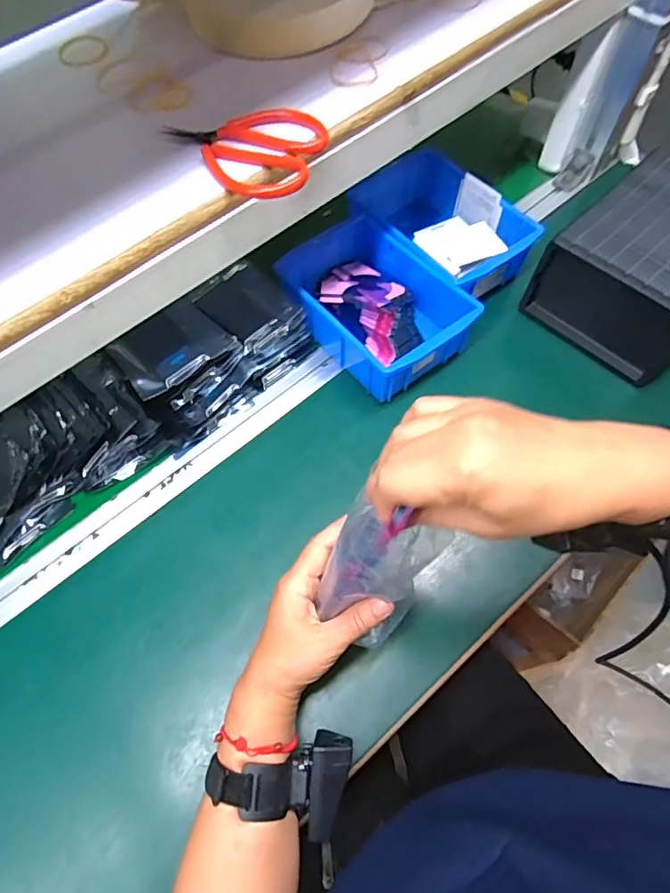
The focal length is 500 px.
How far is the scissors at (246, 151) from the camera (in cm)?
36.7
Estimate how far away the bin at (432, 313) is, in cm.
55.3
